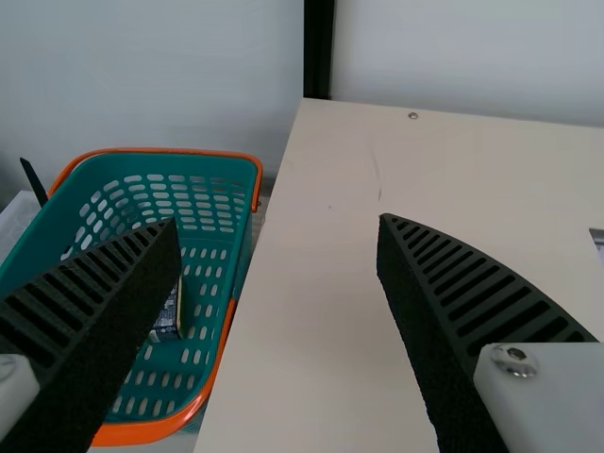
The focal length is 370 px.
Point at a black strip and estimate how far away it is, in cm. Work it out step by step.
Pixel: (322, 73)
Endpoints: (303, 48), (331, 49)
Size in pixels = sqrt((331 - 303)**2 + (49 - 48)**2) = 28 px
Actual size ~ 3.8 cm
Depth = focal length * actual size / size in pixels = 370 * 3.8 / 28 = 50.2 cm
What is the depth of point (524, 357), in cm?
6.7
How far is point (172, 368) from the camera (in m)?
0.529
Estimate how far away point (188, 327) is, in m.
0.569
